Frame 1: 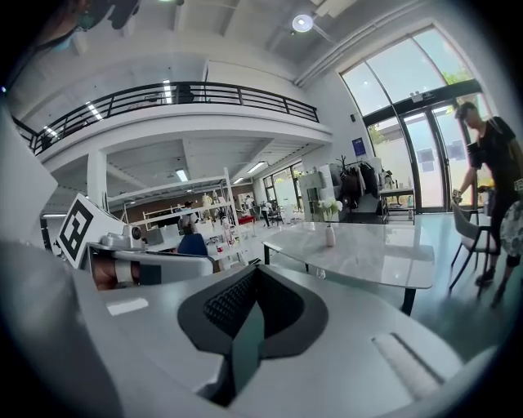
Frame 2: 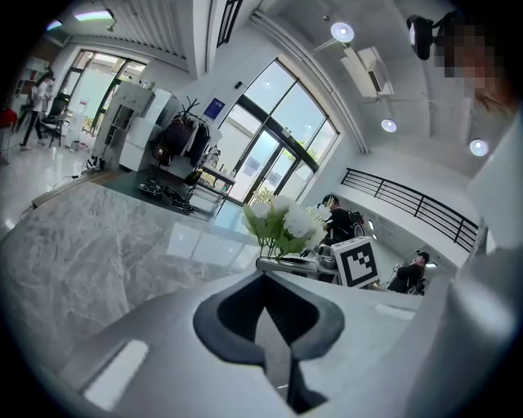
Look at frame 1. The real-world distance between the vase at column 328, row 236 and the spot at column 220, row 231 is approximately 1.62 meters.
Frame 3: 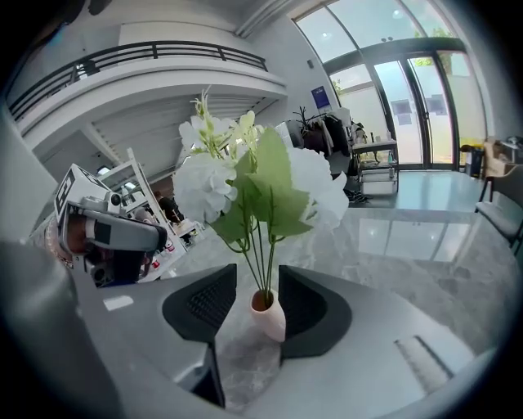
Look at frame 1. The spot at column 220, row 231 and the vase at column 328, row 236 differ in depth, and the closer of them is the vase at column 328, row 236.
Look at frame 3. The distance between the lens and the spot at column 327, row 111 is 2.11 meters.
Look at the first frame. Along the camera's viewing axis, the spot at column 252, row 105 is 2.35 meters out.
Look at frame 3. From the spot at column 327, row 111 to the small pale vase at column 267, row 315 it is 3.32 meters.
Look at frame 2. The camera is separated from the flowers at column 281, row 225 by 0.18 meters.
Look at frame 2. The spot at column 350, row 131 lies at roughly 3.74 meters from the camera.
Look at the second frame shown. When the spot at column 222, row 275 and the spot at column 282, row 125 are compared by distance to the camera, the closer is the spot at column 222, row 275.
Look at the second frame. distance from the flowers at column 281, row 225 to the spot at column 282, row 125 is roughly 4.05 meters
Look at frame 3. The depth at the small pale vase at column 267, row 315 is 0.12 meters.
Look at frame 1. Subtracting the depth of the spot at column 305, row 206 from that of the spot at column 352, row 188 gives -1.66 meters.
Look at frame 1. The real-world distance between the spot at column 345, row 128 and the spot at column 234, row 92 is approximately 3.08 meters.
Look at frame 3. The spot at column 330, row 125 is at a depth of 2.06 meters.
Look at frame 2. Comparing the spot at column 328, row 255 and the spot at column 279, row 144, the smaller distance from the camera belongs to the spot at column 328, row 255.
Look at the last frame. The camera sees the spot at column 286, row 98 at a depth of 2.53 meters.
